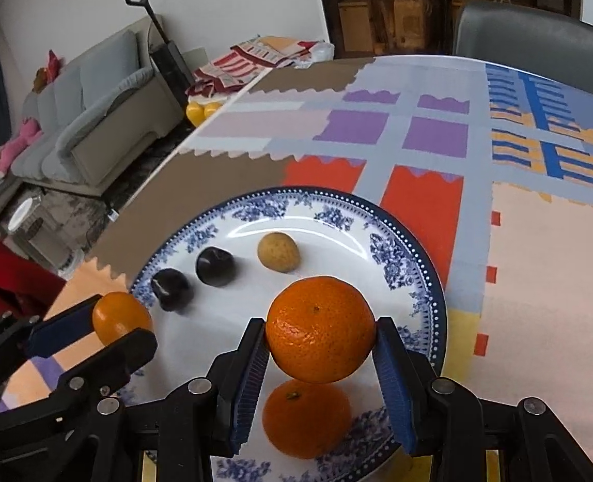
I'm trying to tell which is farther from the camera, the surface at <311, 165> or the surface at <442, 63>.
The surface at <442, 63>.
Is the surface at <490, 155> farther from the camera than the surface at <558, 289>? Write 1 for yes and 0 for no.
1
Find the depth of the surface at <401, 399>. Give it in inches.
Roughly 2.9 inches.
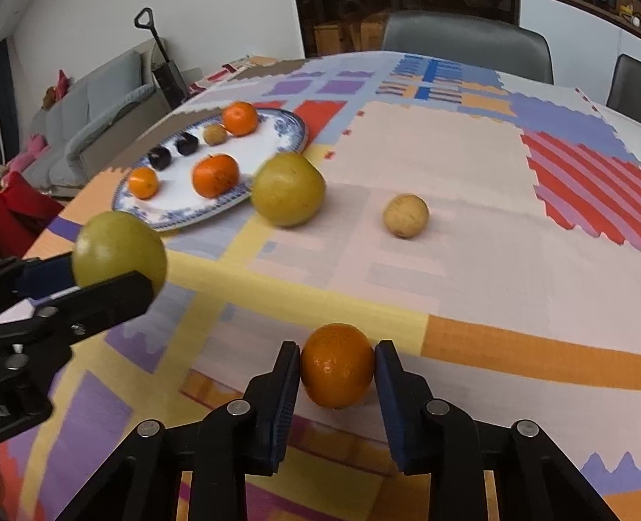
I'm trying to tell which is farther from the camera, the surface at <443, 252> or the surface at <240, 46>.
The surface at <240, 46>.
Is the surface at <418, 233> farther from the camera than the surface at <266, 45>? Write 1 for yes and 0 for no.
0
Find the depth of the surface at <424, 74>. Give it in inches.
Roughly 16.3 inches.
